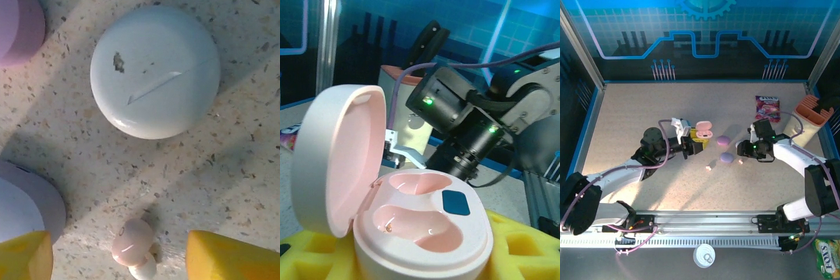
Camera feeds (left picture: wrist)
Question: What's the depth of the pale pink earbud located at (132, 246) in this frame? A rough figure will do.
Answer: 13 cm or so.

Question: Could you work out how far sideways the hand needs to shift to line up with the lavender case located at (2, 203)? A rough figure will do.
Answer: Approximately 5 cm to the left.

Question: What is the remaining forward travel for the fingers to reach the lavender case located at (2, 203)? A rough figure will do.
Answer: About 4 cm along the axis.

